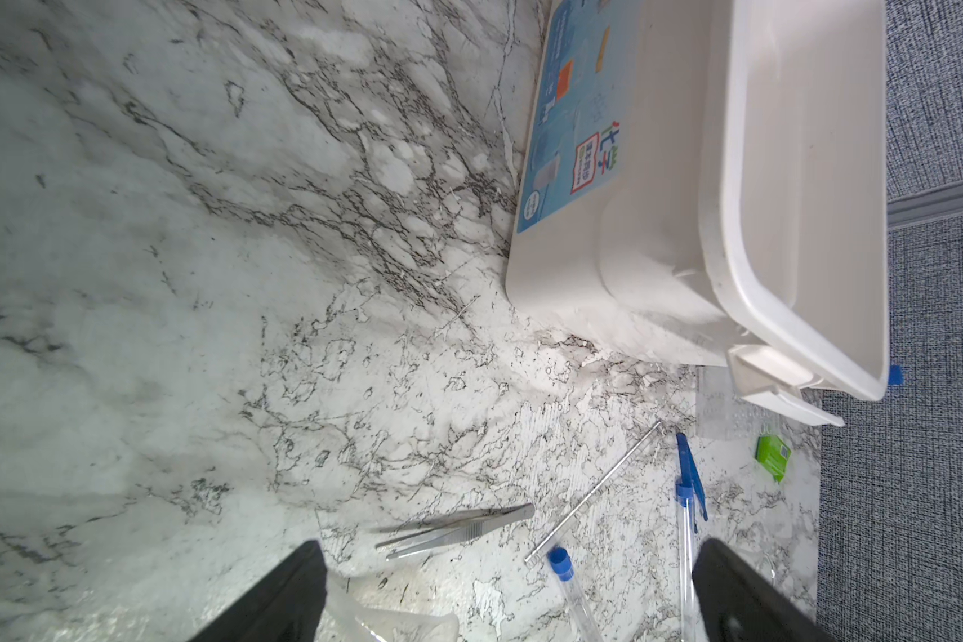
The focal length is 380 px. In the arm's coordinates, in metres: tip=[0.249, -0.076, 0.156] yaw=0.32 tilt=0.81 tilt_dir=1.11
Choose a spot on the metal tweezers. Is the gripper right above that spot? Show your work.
Metal tweezers: at (476, 526)
Spot straight below the gripper: (347, 459)
Gap right in the picture ≈ 0.082 m
Gap up in the picture ≈ -0.050 m
Picture right, in the arm's axes = (cos(yaw), sin(yaw)) = (cos(0.32), sin(0.32)) = (0.949, 0.315)
Picture up, in the arm's axes = (-sin(yaw), cos(yaw)) = (-0.315, 0.949)
Move = gap right · picture right + gap up · picture up = 0.082 · (0.949, 0.315) + (-0.050) · (-0.315, 0.949) = (0.094, -0.022) m
Goal = tip + move = (0.249, -0.076) + (0.094, -0.022) = (0.343, -0.098) m
Length of the move = √(0.094² + (-0.022)²) = 0.097 m
Lined up (within 0.02 m)? 0.097 ≥ 0.02, so no
